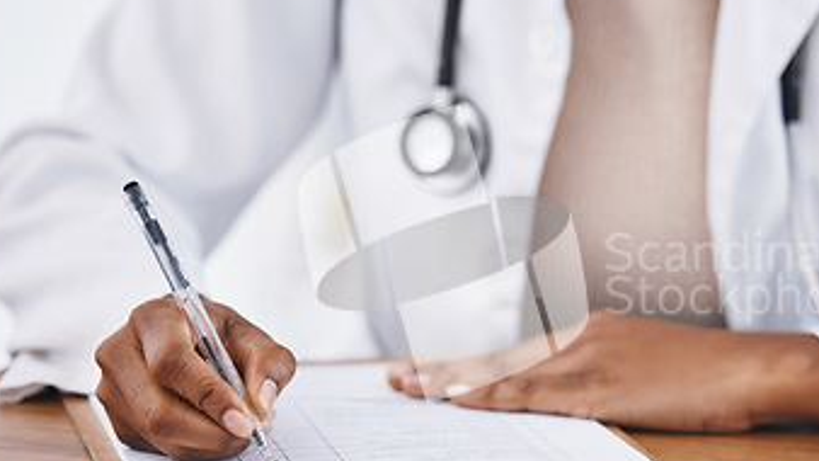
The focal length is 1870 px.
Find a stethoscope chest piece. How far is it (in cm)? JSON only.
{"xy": [447, 144], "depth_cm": 79.8}
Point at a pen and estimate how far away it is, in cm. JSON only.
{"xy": [192, 309], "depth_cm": 76.2}
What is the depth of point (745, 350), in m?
0.909
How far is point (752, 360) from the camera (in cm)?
90.1
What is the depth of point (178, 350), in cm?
76.9
